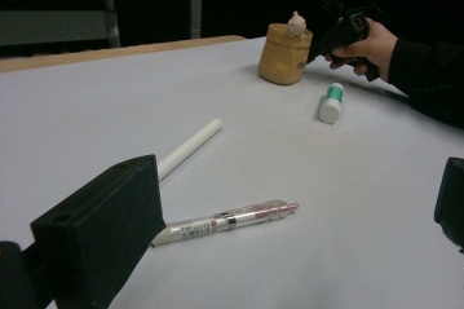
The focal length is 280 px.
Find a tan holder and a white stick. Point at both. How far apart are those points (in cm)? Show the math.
Tan holder: at (282, 66), depth ≈ 43.5 cm
White stick: at (169, 163), depth ≈ 23.2 cm
Gap in the image plane ≈ 17.6 cm
Depth gap = 43.5 - 23.2 = 20.3 cm
Straight-line distance = √(gap in the image plane² + depth gap²) = √(17.6² + 20.3²) = 26.9 cm
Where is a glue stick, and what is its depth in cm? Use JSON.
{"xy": [331, 106], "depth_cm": 35.6}
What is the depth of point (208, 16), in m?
1.566
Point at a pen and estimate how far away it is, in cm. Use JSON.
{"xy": [270, 210], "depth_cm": 21.4}
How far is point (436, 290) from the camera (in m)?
0.188
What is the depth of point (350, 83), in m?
0.524
